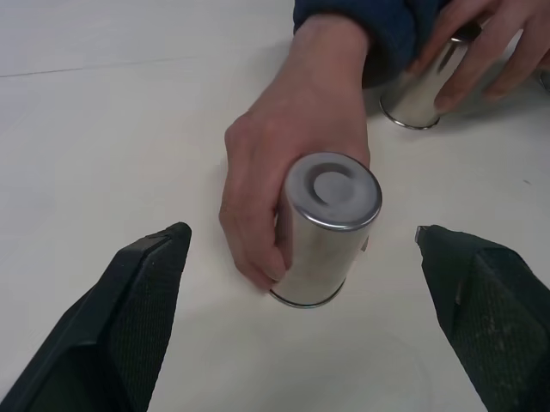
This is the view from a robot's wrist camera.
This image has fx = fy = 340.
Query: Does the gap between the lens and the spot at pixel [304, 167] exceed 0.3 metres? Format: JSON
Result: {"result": false}
